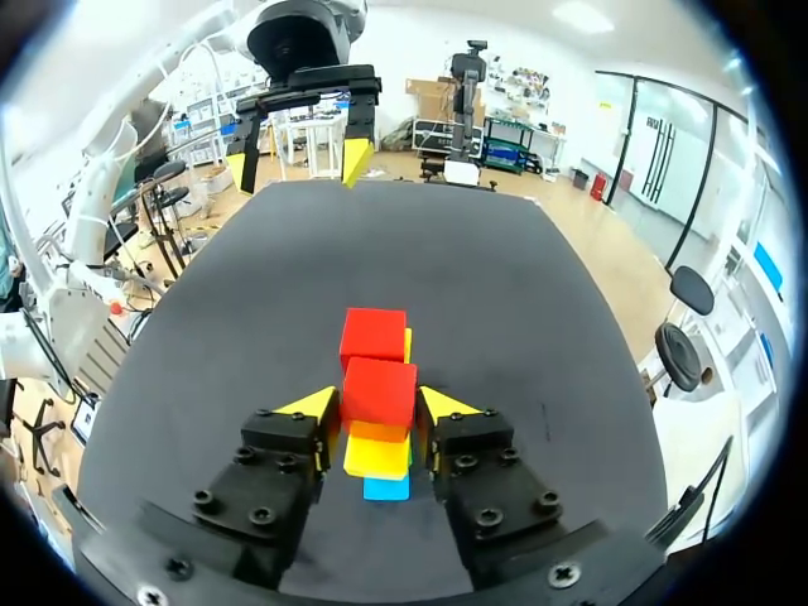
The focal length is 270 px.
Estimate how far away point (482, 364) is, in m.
0.249
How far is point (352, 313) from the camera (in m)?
0.136
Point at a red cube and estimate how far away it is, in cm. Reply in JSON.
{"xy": [374, 331], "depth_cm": 12.8}
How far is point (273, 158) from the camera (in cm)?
342.3
